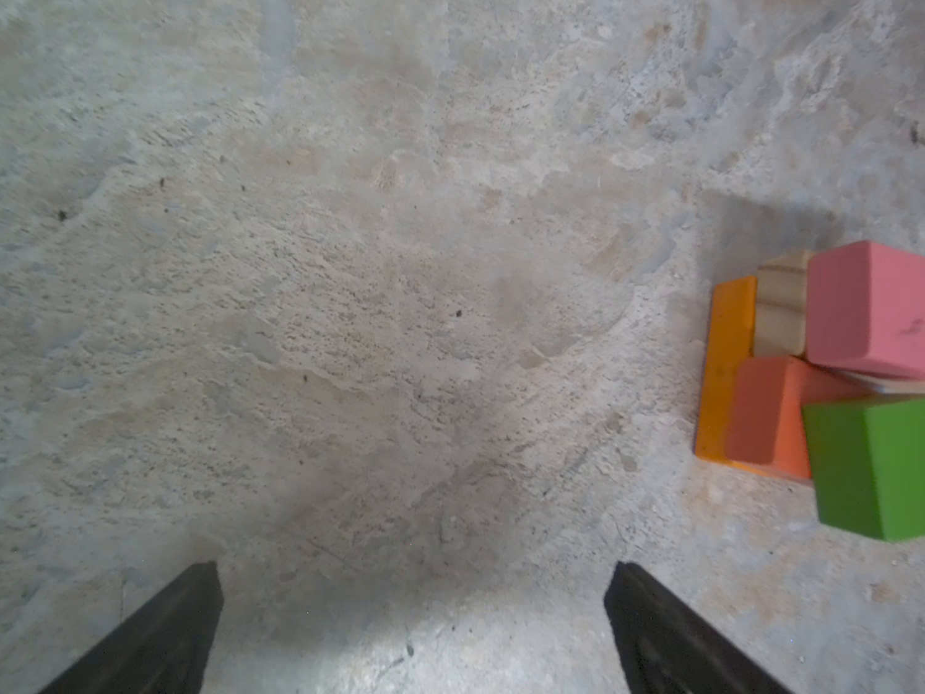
end effector tip to the pink cube distance	136 millimeters
the green block depth along approach from the gripper tips	18 millimeters
jaw alignment to the green block	Right 115 millimeters, up 22 millimeters
